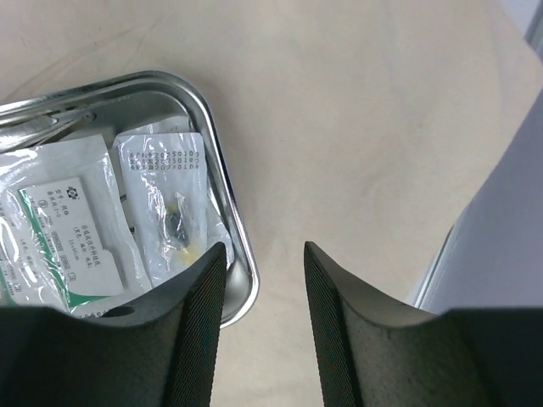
please estimate depth for pixel x=299, y=118

23.3 centimeters

Next: pixel x=445, y=199 or the white printed packet at x=73, y=242, which is closer to the camera?

the white printed packet at x=73, y=242

Checking: how far is pixel x=157, y=22 from my camera right now?

18.9 centimeters

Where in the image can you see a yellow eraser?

can't see any yellow eraser

